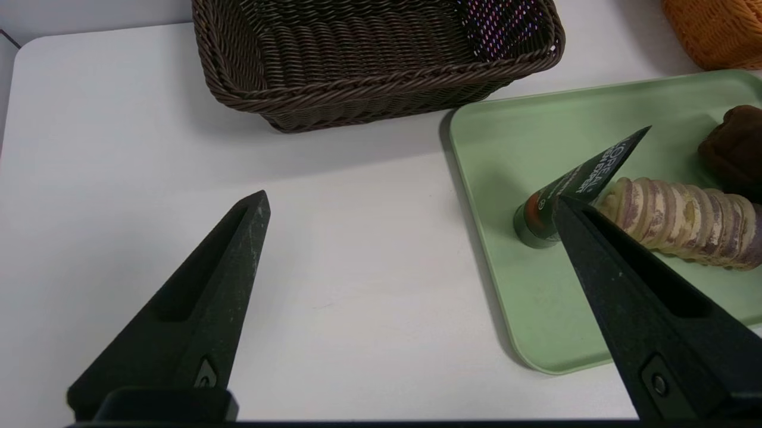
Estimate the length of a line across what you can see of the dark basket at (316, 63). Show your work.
Real span ≈ 27.7 cm
Opposite edges: (202, 65), (553, 65)
Apparent span = 553 − 202 = 351 px
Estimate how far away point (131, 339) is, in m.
0.069
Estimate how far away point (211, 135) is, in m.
0.380
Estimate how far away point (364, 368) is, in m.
0.313
